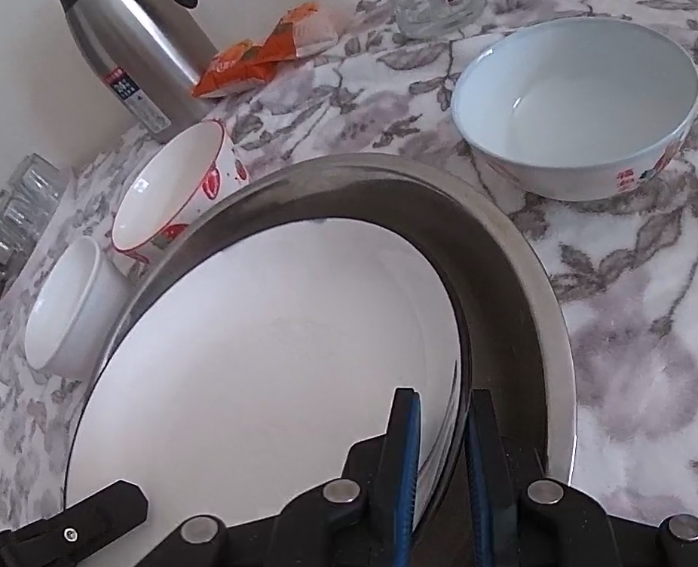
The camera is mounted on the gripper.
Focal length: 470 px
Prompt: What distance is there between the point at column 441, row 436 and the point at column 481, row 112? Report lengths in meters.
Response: around 0.154 metres

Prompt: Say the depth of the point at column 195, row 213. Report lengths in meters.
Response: around 0.271 metres

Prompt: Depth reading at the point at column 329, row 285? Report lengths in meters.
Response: around 0.188 metres

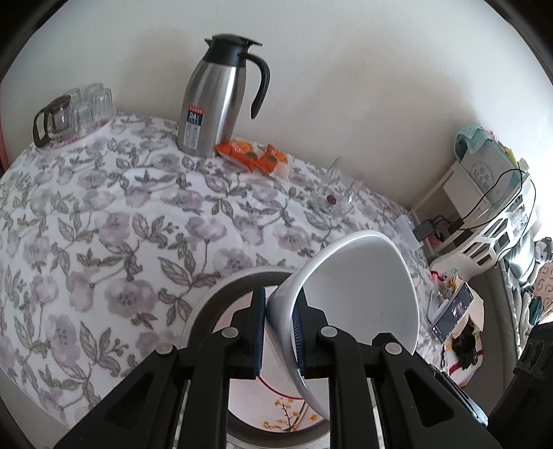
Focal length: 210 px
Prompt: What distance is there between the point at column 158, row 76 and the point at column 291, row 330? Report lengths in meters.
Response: around 0.645 metres

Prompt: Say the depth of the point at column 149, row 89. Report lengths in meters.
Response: around 0.405 metres

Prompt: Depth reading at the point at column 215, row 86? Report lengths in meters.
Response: around 0.314 metres

